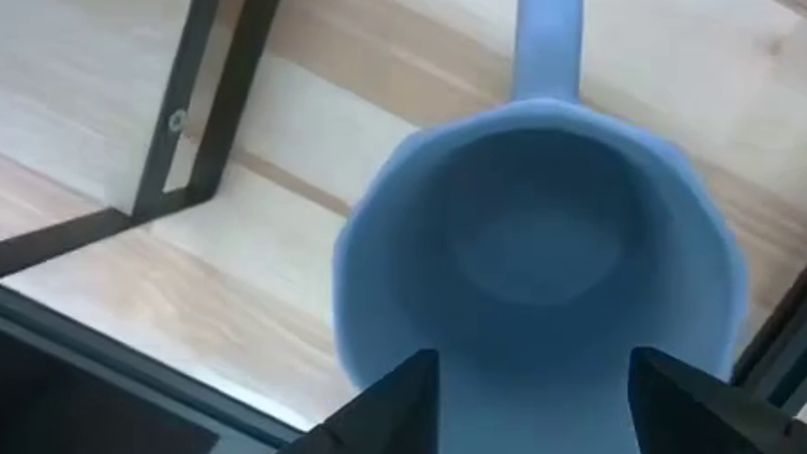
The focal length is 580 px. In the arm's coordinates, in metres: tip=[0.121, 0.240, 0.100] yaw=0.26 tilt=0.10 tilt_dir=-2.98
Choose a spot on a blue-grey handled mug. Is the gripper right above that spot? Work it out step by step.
Blue-grey handled mug: at (538, 255)
Where the gripper would land: (537, 229)
Gap right in the image: about 0.001 m
Gap up in the image: about -0.009 m
Image right, in the arm's axes = (cos(yaw), sin(yaw)) = (cos(0.26), sin(0.26)) = (0.966, 0.257)
Image up, in the arm's axes = (-sin(yaw), cos(yaw)) = (-0.257, 0.966)
Move = gap right * image right + gap up * image up = 0.001 * (0.966, 0.257) + (-0.009) * (-0.257, 0.966) = (0.003, -0.008) m
New position = tip + move = (0.121, 0.240) + (0.003, -0.008) = (0.124, 0.232) m
Distance to move = sqrt(0.003^2 + (-0.008)^2) = 0.009 m
Lined up (within 0.02 m)? 0.009 < 0.02, so yes
